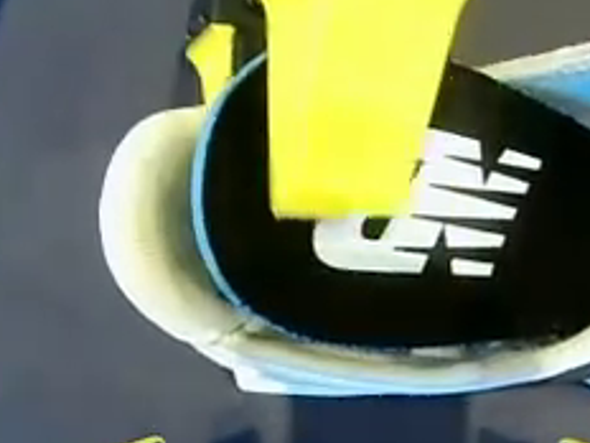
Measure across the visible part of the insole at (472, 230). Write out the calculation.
Physical span ~ 5.6 cm
Endpoints: (470, 342), (477, 72)
Span in the image = sqrt((477 - 470)**2 + (342 - 72)**2) = 270 px
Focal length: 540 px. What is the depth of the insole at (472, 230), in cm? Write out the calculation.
Depth = focal length * physical span / span in the image = 540 * 5.6 / 270 = 11.2 cm
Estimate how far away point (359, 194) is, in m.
0.079
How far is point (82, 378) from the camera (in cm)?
20.8
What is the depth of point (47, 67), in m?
0.238
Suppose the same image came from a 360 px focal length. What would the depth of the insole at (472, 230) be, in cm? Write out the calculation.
Depth = focal length * physical span / span in the image = 360 * 5.6 / 270 = 7.5 cm
